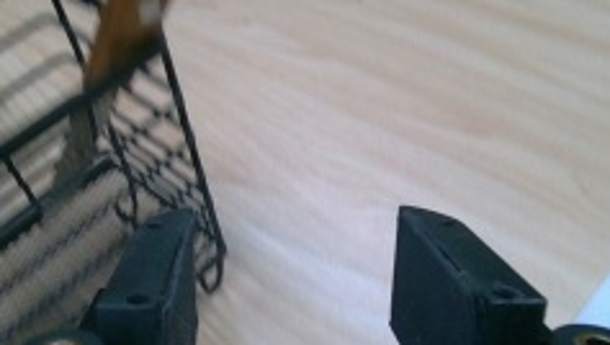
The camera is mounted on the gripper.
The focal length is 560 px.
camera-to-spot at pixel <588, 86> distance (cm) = 31.2
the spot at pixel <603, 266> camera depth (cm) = 23.7
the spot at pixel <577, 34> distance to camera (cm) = 34.2
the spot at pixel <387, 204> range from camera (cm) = 26.7
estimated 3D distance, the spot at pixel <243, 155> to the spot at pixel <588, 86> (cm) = 18.5
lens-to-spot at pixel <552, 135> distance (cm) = 29.0
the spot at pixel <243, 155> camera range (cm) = 29.7
